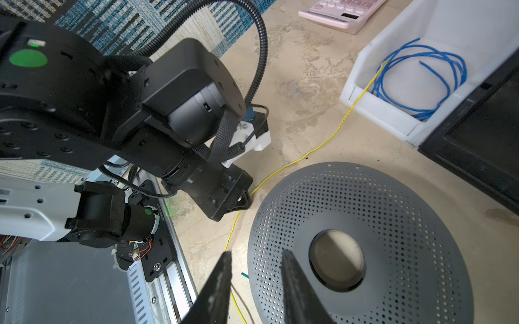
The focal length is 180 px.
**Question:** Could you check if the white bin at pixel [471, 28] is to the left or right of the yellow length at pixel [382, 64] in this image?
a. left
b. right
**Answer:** b. right

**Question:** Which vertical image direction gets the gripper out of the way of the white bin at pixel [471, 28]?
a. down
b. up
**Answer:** a. down

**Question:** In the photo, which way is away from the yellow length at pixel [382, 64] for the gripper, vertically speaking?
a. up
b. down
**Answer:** b. down

